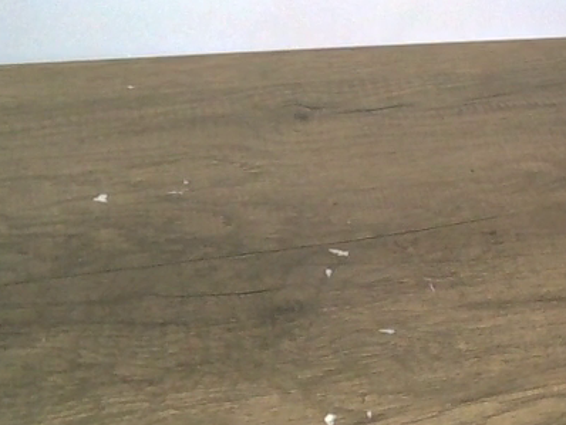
how far away is the surface at <145, 260> from the camera in this shot
[1] 1194 mm
[2] 238 mm
[3] 407 mm
[4] 697 mm
=> [3]
The surface at <312, 257> or the surface at <22, 421>, which one's closer?
[1] the surface at <22, 421>
[2] the surface at <312, 257>
=> [1]
the depth at the surface at <177, 4>?
[1] 915 mm
[2] 511 mm
=> [2]
Find the depth of the surface at <481, 327>.
[1] 901 mm
[2] 372 mm
[3] 579 mm
[4] 239 mm
=> [2]
For my depth test, please say which of the surface at <371, 304> and the surface at <470, 33> is the farther object.
[1] the surface at <371, 304>
[2] the surface at <470, 33>
=> [2]
